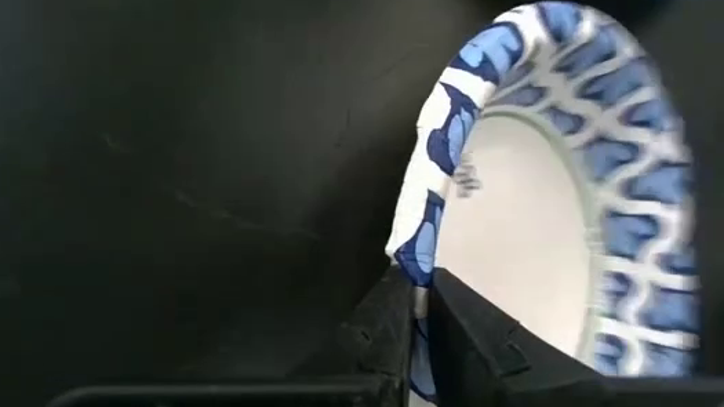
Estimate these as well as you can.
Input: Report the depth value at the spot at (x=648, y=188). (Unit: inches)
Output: 7.2 in.
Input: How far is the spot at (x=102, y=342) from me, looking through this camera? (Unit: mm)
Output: It's 178 mm away.
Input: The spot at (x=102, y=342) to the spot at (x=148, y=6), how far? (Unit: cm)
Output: About 13.8 cm, straight-line.
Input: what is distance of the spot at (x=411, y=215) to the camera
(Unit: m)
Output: Around 0.106 m.
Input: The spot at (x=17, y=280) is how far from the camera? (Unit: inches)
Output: It's roughly 6.8 in from the lens.
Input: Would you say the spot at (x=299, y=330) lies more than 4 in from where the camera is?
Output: yes
